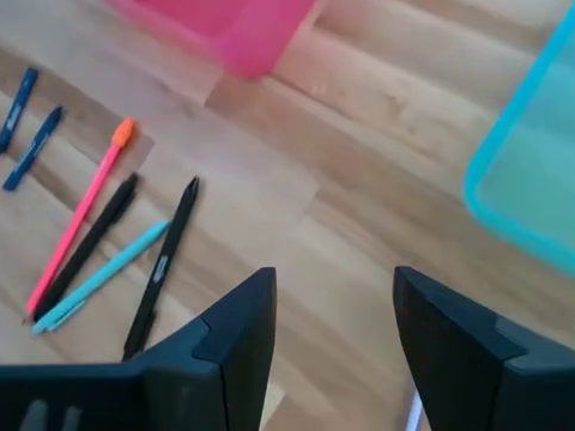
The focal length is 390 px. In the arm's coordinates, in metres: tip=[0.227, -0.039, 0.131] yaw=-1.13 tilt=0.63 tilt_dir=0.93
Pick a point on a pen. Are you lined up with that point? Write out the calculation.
Pen: pixel (119, 204)
Going straight down, the gripper lands at: (395, 287)
Error right in the picture ≈ -0.211 m
Error up in the picture ≈ 0.064 m
Picture right, in the arm's axes = (cos(yaw), sin(yaw)) = (cos(-1.13), sin(-1.13)) = (0.427, -0.904)
Picture up, in the arm's axes = (-sin(yaw), cos(yaw)) = (0.904, 0.427)
Move = error right · picture right + error up · picture up = -0.211 · (0.427, -0.904) + 0.064 · (0.904, 0.427) = (-0.032, 0.218) m
New position = tip + move = (0.227, -0.039) + (-0.032, 0.218) = (0.195, 0.179) m
Length of the move = √((-0.032)² + 0.218²) = 0.220 m
Lined up (within 0.02 m)? 0.220 ≥ 0.02, so no
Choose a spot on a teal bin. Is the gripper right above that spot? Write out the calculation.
Teal bin: pixel (572, 190)
Going straight down, the gripper lands at: (395, 287)
Error right in the picture ≈ 0.104 m
Error up in the picture ≈ 0.056 m
Picture right, in the arm's axes = (cos(yaw), sin(yaw)) = (cos(-1.13), sin(-1.13)) = (0.427, -0.904)
Picture up, in the arm's axes = (-sin(yaw), cos(yaw)) = (0.904, 0.427)
Move = error right · picture right + error up · picture up = 0.104 · (0.427, -0.904) + 0.056 · (0.904, 0.427) = (0.095, -0.070) m
New position = tip + move = (0.227, -0.039) + (0.095, -0.070) = (0.322, -0.109) m
Length of the move = √(0.095² + (-0.070)²) = 0.118 m
Lined up (within 0.02 m)? 0.118 ≥ 0.02, so no
